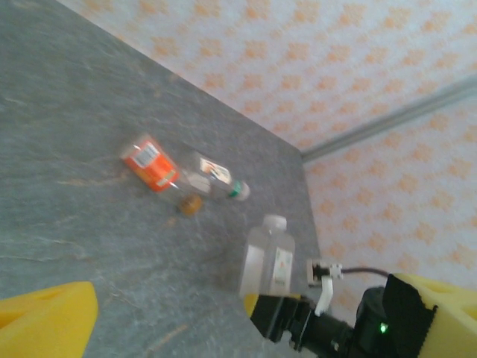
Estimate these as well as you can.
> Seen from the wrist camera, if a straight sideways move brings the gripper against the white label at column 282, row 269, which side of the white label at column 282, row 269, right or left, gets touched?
left
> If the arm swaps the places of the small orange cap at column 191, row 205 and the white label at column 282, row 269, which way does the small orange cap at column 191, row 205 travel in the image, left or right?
right
